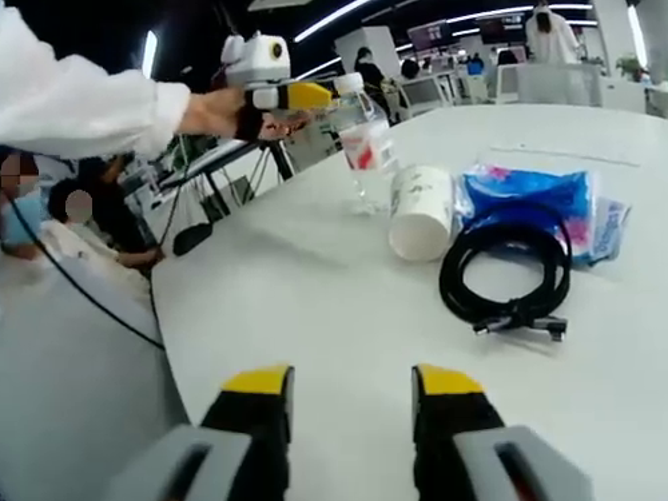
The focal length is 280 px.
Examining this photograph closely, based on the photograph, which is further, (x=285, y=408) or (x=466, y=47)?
(x=466, y=47)

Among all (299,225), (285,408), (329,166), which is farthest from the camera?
(329,166)

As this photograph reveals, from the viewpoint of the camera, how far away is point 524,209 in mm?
203

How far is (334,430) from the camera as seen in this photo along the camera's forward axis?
0.140 metres

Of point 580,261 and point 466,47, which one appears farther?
point 466,47

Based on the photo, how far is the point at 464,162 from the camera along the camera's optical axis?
41.5 centimetres

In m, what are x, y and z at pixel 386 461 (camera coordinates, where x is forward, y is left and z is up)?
(0.114, -0.026, -0.111)

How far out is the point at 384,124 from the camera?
0.976ft

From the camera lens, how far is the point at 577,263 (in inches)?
6.33

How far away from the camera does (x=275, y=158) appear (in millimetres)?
788

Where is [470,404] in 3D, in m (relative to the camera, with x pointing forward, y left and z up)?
(0.072, -0.043, -0.050)

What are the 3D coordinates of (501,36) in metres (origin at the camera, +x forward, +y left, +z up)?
(1.965, -1.792, 2.342)

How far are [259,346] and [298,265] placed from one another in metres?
0.115

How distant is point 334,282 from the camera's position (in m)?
0.266

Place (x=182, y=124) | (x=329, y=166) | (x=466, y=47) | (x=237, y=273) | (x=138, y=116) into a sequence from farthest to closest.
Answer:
(x=466, y=47) > (x=329, y=166) > (x=237, y=273) > (x=182, y=124) > (x=138, y=116)

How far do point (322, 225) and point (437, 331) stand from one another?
0.244 metres

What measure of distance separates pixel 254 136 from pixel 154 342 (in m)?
0.296

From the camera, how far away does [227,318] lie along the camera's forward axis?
10.71 inches

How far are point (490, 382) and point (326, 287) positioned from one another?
16.9 cm

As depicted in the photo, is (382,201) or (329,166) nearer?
(382,201)

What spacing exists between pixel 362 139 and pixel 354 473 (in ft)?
0.994

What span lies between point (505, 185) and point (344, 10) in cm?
504.9

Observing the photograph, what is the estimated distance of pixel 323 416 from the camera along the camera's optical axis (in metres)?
0.151
